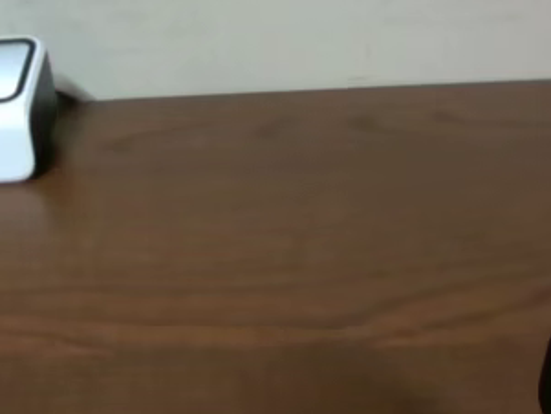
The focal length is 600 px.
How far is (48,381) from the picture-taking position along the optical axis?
0.998 ft

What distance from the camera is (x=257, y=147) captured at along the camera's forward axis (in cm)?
51.5

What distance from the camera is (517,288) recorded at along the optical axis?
1.189ft

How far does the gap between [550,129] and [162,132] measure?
0.342 meters

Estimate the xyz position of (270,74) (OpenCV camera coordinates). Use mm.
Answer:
(-6, -134, 595)

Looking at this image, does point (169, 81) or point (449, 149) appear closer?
point (449, 149)

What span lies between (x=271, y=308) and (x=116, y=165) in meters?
0.215

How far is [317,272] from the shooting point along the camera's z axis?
0.376 meters

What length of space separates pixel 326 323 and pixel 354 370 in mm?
35

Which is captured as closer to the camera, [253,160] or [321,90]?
[253,160]

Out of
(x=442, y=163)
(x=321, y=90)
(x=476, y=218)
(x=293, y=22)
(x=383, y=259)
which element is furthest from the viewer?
(x=321, y=90)

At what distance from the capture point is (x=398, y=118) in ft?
1.827

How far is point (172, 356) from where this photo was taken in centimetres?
32.0

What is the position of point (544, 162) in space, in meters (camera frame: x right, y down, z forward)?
(0.211, -0.036, 0.484)

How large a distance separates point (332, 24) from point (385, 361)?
359mm

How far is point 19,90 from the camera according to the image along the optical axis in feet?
1.486

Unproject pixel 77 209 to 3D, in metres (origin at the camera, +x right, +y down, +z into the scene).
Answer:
(-0.150, 0.002, 0.439)

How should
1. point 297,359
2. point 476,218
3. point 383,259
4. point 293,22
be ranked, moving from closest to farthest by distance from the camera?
point 297,359
point 383,259
point 476,218
point 293,22

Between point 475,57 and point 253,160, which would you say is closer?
point 253,160

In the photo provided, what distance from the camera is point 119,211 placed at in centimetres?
43.6

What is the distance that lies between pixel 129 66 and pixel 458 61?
328mm

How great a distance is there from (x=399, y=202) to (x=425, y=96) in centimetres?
19.6

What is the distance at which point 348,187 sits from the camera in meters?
0.458
